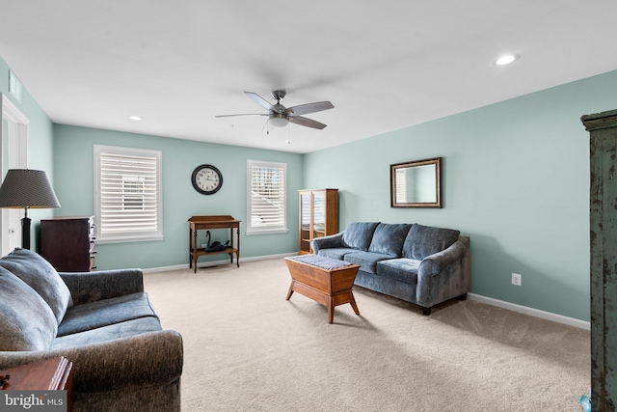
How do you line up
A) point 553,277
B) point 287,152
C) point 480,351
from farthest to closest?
point 287,152
point 553,277
point 480,351

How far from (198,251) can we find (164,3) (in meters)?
4.24

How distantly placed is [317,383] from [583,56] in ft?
10.6

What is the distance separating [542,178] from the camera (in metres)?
3.07

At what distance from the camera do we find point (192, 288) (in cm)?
412

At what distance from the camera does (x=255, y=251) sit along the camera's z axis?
6203 mm

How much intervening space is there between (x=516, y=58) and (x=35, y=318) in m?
3.64

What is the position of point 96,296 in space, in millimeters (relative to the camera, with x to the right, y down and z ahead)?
(-1624, 695, 2260)

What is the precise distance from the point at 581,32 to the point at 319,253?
3700mm

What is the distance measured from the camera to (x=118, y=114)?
3889 millimetres

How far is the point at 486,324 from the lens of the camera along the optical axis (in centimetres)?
289

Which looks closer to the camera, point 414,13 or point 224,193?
point 414,13

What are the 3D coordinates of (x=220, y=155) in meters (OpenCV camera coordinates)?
(-1.73, -0.98, 5.76)

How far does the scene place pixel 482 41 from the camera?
215 cm

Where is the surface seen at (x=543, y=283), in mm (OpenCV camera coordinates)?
(2446, 804, 3068)

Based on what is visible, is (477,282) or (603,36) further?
(477,282)

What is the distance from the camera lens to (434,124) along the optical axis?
4129 millimetres

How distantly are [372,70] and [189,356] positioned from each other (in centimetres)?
284

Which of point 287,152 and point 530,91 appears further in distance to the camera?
point 287,152

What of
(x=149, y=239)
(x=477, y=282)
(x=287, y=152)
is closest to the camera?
(x=477, y=282)

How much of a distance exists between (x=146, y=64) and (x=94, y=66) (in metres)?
0.47

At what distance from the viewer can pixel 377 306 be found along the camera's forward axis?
11.2ft

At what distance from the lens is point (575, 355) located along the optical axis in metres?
2.28
